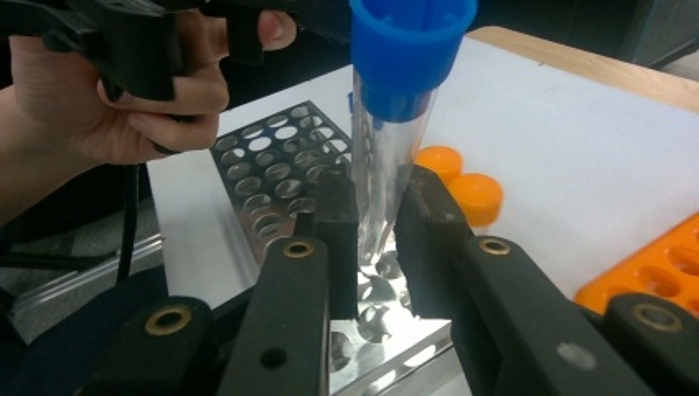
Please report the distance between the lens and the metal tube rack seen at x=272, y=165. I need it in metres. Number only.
0.267
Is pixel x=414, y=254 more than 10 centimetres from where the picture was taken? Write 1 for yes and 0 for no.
0
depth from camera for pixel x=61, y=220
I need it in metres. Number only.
1.260
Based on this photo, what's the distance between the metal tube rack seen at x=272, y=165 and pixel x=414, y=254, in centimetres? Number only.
19.8
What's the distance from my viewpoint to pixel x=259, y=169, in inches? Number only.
10.5
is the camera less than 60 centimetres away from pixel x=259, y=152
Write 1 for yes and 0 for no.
1
